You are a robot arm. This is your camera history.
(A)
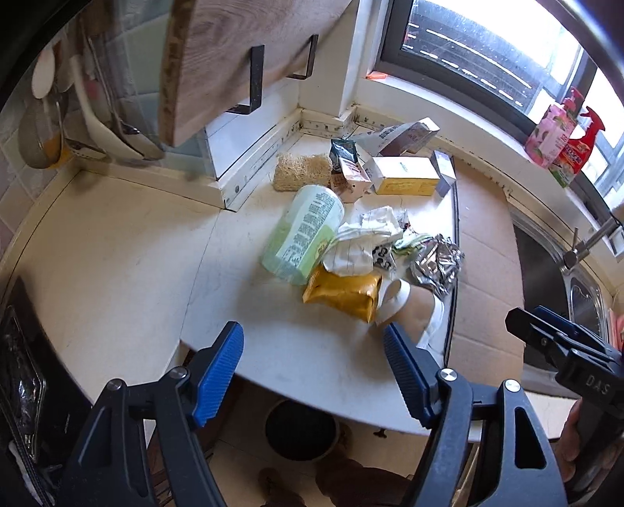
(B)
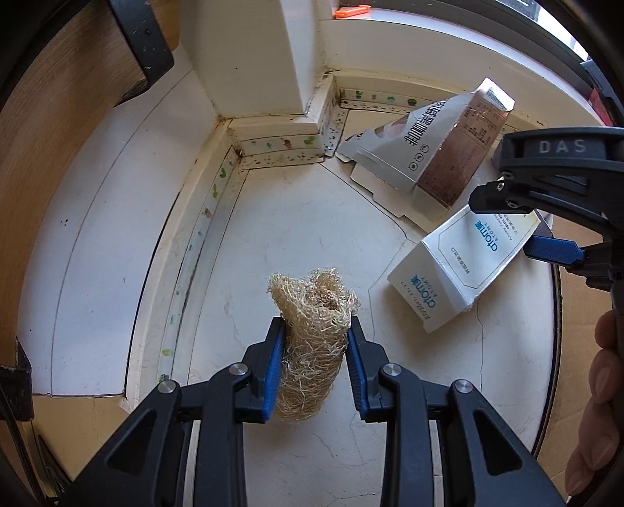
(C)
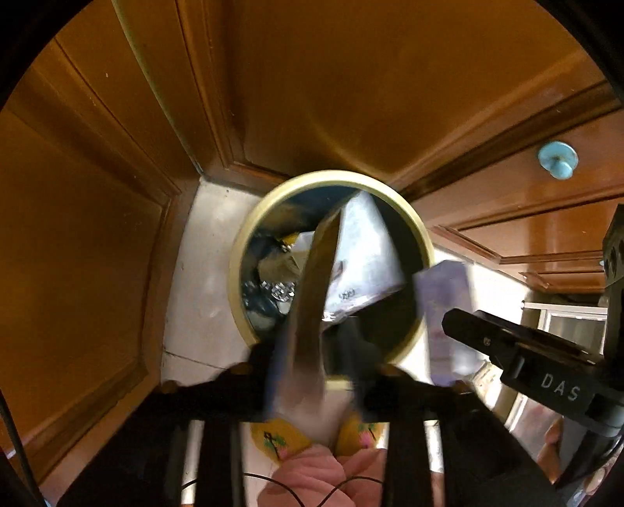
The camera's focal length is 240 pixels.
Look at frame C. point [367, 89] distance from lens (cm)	14
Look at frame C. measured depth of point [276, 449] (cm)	39
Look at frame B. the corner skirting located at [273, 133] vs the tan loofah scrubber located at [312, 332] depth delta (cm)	10
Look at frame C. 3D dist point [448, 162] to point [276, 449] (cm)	57
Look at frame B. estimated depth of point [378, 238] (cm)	18
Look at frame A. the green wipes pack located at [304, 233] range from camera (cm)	25
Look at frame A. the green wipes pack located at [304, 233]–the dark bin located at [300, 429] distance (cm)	81
